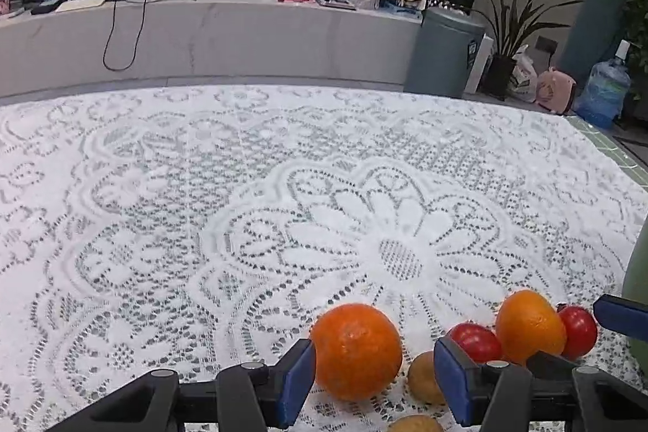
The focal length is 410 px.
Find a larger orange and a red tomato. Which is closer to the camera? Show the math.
Larger orange: pixel (358, 345), depth ~ 17.1 cm
Red tomato: pixel (582, 330), depth ~ 22.9 cm
Depths: 17.1 < 22.9
Closer: larger orange
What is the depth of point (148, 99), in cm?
36.9
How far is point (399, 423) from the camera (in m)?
0.167
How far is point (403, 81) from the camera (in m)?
1.716
